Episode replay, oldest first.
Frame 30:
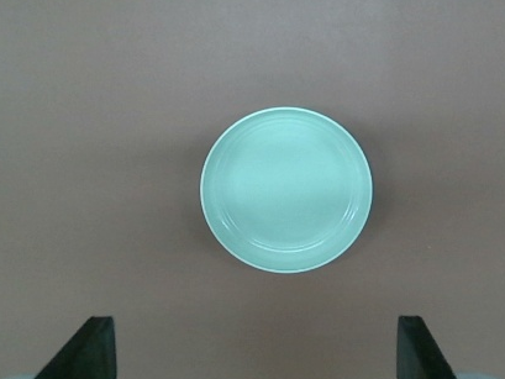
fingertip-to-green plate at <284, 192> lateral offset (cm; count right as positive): +0.6
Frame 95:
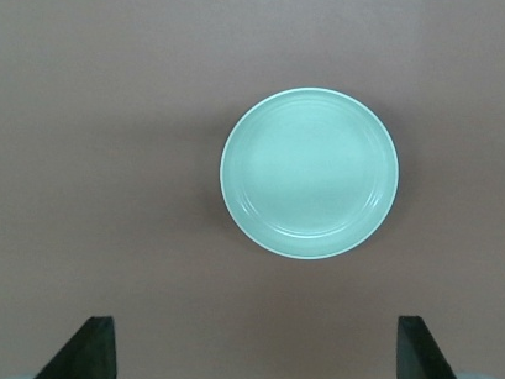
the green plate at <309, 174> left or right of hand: right
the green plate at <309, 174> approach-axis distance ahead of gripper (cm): 38.9
